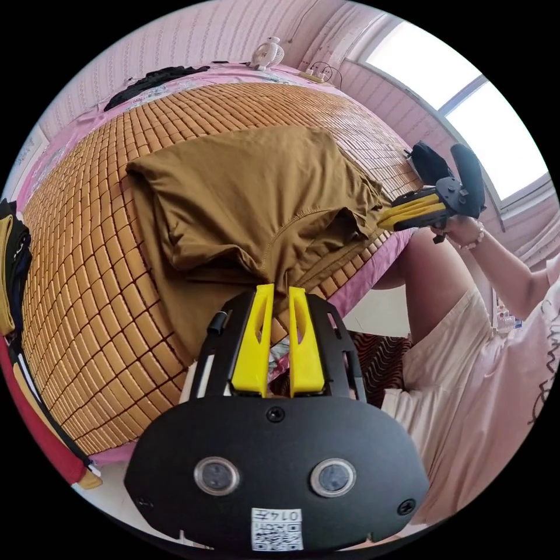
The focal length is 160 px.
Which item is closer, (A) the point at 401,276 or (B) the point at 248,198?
(B) the point at 248,198

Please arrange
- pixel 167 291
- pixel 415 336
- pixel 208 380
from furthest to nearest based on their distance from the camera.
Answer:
pixel 415 336 > pixel 167 291 > pixel 208 380

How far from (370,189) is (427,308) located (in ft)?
1.095

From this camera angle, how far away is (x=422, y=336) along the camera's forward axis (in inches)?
12.11

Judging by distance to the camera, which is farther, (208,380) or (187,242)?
(187,242)

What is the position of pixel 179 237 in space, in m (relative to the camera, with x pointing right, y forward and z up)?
(-0.140, 0.196, 0.066)

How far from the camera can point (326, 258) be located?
10.55 inches

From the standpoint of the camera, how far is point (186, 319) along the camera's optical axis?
7.40 inches

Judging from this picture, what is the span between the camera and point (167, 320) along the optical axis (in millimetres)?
180

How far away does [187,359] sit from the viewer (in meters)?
0.177

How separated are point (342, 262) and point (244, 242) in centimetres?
16.7

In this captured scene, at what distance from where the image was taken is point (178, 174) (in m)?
0.215

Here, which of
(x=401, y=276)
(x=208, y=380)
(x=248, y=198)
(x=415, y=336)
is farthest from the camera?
(x=401, y=276)

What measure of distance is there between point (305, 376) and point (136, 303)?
234mm

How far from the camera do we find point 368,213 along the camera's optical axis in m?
0.321

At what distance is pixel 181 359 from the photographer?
17.5 cm

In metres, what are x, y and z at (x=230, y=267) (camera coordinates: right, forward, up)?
(-0.068, 0.212, 0.024)

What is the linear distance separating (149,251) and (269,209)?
0.198 metres

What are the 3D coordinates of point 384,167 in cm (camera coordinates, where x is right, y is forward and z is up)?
(37.0, 43.1, 42.4)

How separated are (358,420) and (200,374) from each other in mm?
67

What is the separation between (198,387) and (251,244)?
20.4 centimetres

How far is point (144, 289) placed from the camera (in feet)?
0.583

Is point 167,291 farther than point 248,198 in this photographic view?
No
